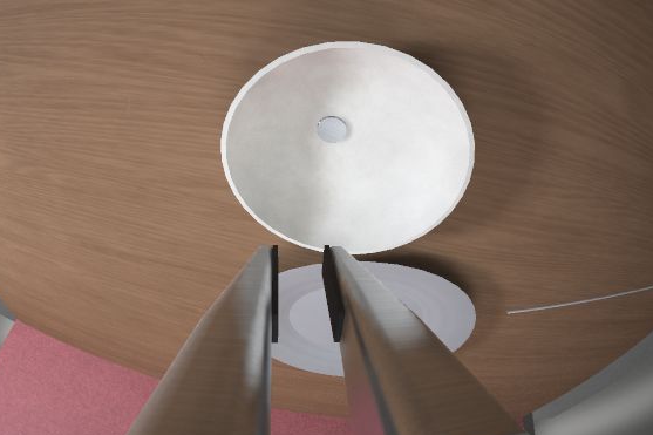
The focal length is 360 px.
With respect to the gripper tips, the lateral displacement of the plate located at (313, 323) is 1 inch right.
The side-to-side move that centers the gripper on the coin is 1 inch right.
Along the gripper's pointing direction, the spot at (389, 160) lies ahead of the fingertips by 4 inches.
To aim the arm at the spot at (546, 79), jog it 6 inches right and 3 inches up.
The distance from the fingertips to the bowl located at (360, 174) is 4 inches.
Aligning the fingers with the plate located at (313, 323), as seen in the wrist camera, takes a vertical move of 8 inches down.
